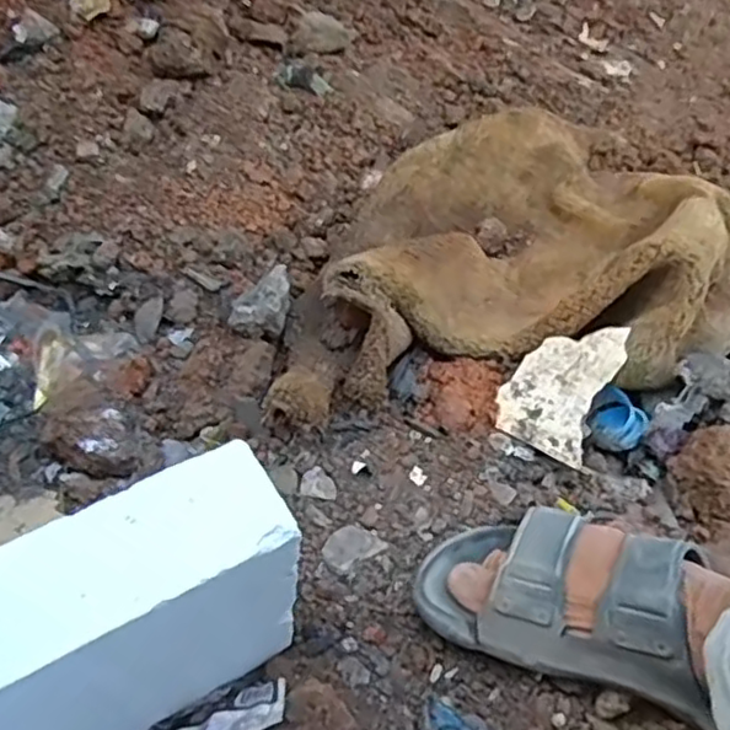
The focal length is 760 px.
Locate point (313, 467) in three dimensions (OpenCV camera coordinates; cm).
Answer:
(-4.6, 9.3, 69.6)

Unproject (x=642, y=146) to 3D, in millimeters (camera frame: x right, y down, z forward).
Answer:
(388, -306, 1071)

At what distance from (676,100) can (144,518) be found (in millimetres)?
1066

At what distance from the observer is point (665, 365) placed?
0.73 metres

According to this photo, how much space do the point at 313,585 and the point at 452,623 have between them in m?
0.12

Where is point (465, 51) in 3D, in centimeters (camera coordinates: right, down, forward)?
(14.7, -45.9, 111.9)

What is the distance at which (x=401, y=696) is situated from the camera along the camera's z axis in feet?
1.84

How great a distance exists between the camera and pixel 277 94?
999 millimetres

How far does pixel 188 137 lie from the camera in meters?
0.92

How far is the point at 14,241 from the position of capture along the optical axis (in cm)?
85.3

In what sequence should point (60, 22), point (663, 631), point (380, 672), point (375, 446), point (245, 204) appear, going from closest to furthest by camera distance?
1. point (663, 631)
2. point (380, 672)
3. point (375, 446)
4. point (245, 204)
5. point (60, 22)

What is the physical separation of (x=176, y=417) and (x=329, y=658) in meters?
0.28

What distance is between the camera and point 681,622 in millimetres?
507

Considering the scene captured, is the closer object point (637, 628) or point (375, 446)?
point (637, 628)

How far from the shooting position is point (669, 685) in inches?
20.65

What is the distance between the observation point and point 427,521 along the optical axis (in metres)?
0.66

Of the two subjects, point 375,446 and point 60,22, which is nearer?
point 375,446

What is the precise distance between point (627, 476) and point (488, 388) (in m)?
0.15

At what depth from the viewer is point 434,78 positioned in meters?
1.07

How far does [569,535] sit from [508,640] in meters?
0.09

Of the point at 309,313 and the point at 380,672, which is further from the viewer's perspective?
the point at 309,313

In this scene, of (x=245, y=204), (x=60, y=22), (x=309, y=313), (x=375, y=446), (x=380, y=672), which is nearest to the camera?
(x=380, y=672)

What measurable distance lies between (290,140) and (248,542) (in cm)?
65.3
